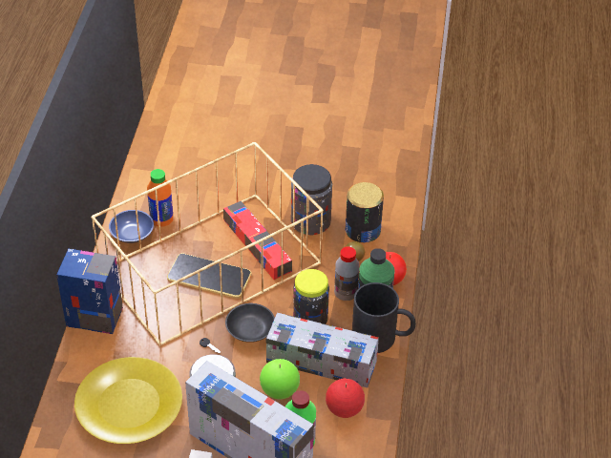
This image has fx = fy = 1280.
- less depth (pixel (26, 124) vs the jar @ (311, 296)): the jar @ (311, 296)
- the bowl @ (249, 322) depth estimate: 2.48 m
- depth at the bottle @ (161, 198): 2.61 m
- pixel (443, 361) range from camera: 3.50 m
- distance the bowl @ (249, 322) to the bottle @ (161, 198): 0.33 m
